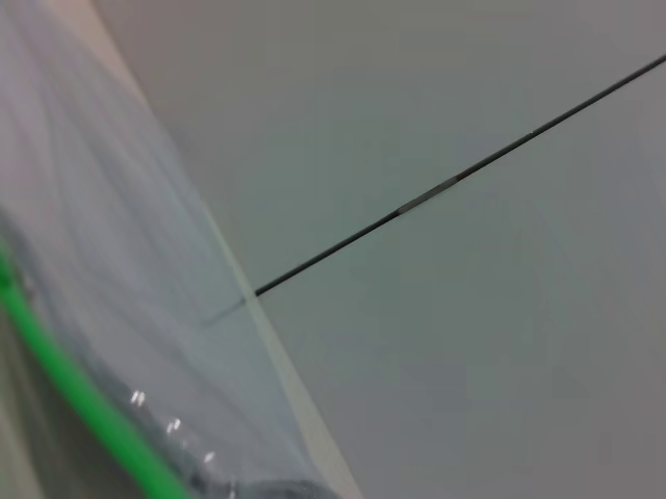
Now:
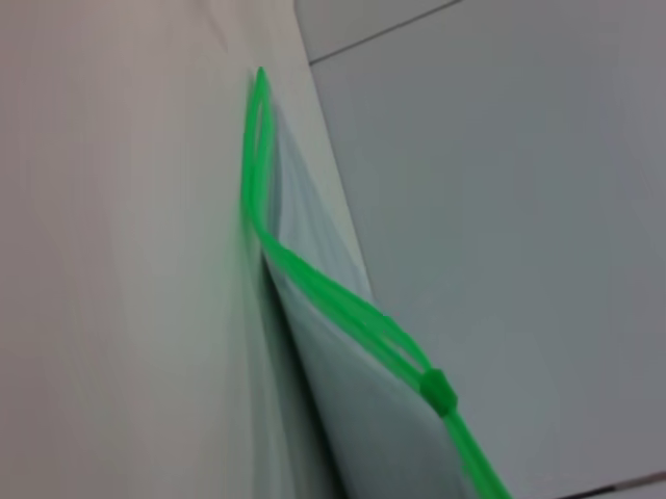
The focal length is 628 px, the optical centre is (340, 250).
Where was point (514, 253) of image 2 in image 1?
[280, 14]
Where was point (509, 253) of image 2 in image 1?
[275, 15]
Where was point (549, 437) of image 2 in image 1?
[341, 186]
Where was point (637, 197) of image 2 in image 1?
out of view
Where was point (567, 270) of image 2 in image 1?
[332, 22]
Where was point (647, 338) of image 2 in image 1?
[412, 72]
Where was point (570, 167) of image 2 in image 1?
out of view
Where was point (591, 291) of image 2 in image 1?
[357, 38]
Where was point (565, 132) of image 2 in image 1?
out of view
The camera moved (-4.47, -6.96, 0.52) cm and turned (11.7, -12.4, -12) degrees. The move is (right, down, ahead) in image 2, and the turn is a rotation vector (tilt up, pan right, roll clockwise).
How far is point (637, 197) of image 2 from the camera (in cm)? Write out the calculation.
Match in image 1: out of view, so can't triangulate
Depth ≈ 44.4 cm
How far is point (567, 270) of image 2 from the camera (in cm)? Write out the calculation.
Match in image 1: (332, 22)
Lens distortion: small
With the camera's turn undone = (332, 22) rotated by (-11.7, 12.4, 12) degrees = (500, 172)
Shift in y = 172 - 270 = -98 px
Pixels from centre = 172 - 250 = -78 px
Depth = (focal length · move down - pixels from centre · move ahead) / shift = (628 · (-6.96) - (-78) · 0.52) / (-98) = (-4370.88 - (-40.56)) / (-98) = -4330.32 / (-98) = 44.2 cm
